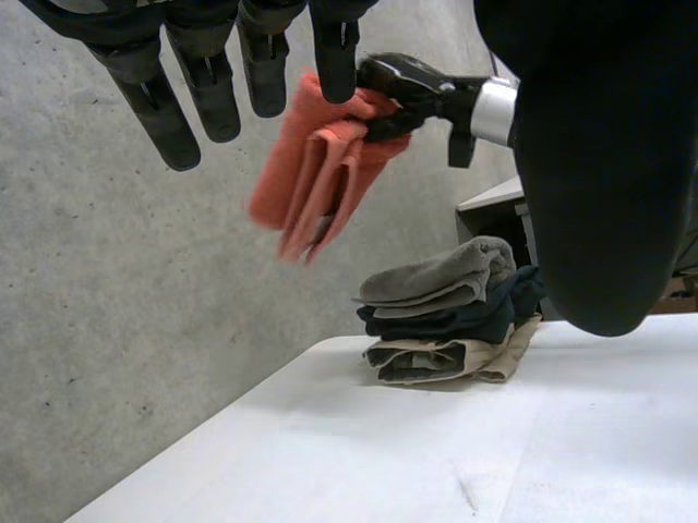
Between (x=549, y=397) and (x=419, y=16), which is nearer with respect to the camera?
(x=549, y=397)

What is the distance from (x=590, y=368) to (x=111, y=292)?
2.260 feet

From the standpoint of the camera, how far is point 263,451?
0.583 meters

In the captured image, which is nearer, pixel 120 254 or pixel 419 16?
pixel 120 254

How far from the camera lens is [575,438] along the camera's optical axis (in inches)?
16.67

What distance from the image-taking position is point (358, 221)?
47.67 inches

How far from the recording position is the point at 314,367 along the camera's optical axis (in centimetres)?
84.5

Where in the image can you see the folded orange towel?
(322, 175)

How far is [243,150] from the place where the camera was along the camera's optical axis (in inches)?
35.92

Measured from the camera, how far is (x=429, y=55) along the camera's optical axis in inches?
71.40

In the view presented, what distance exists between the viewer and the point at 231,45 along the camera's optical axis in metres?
0.923

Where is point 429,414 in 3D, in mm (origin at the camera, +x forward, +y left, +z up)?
(546, -101, -191)

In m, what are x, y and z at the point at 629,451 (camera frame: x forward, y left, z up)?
(0.387, -0.255, -0.170)

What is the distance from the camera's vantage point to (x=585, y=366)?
1.798 ft

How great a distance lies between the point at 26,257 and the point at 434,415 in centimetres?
58.3

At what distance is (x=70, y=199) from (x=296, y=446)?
486 millimetres

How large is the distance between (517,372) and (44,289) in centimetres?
66.2

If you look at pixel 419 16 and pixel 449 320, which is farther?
pixel 419 16
